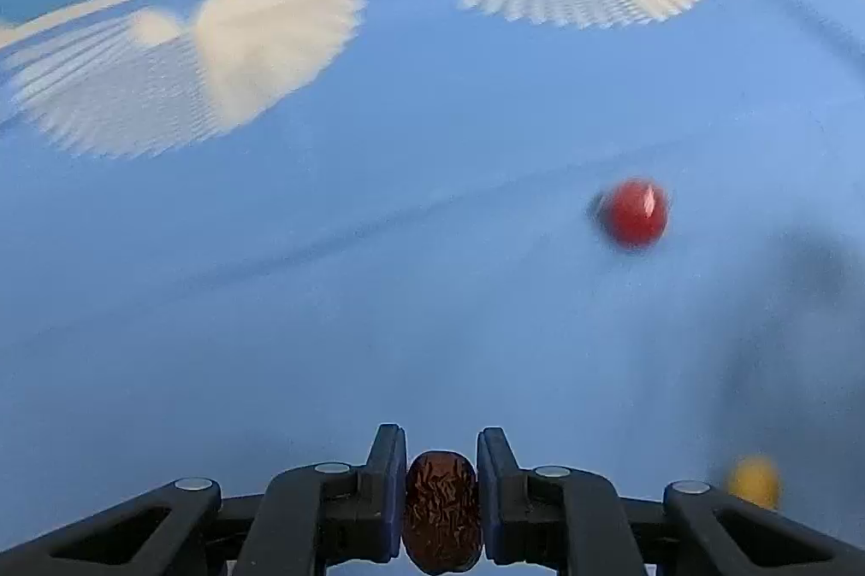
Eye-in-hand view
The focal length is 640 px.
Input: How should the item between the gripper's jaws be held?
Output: Gently, so it isn't squashed
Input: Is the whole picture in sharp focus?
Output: No, parts are blurry
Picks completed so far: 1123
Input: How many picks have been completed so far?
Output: 1123 picks
Input: How wide does the hand have to open to take the small red fruit near <635, 213>?
Output: 0.037 m
Input: Give me the depth of the wrinkled dark brown date near <442, 516>.
Output: 0.121 m
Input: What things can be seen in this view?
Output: A gripper, a wrinkled brown date-like item, a round red item, a yellow item and a blue patterned surface
